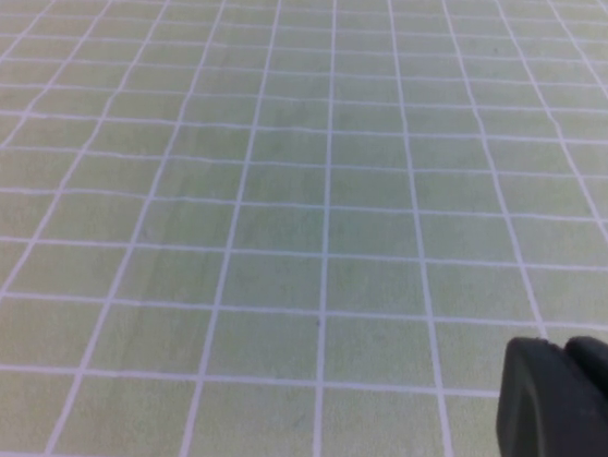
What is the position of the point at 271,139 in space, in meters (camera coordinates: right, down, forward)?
(-0.022, -0.060, 0.443)

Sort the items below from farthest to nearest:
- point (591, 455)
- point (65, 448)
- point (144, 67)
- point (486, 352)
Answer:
1. point (144, 67)
2. point (486, 352)
3. point (65, 448)
4. point (591, 455)

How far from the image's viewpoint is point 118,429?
0.262 metres

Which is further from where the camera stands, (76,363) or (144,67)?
(144,67)

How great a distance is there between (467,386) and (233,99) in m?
0.288

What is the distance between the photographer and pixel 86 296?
32.1 centimetres

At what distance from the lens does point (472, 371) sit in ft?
0.945

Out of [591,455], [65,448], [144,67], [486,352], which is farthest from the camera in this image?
[144,67]

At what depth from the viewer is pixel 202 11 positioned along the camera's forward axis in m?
0.621

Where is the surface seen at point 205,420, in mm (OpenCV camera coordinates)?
(-40, 78, 266)

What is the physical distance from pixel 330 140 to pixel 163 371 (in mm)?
214

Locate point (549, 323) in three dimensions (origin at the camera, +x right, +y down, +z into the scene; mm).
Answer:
(116, 45, 311)

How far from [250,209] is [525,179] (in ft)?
0.561

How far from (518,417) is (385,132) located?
0.378 meters

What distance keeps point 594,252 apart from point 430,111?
0.550 feet

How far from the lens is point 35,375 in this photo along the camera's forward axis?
0.282 meters

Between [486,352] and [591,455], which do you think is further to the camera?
[486,352]

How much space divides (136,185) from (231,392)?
167mm

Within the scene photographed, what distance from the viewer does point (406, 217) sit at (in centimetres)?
37.6

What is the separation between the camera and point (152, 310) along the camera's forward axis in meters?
0.314

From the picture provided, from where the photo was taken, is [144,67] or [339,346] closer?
[339,346]

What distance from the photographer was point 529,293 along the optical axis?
32.7 cm

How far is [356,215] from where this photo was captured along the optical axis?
376 millimetres
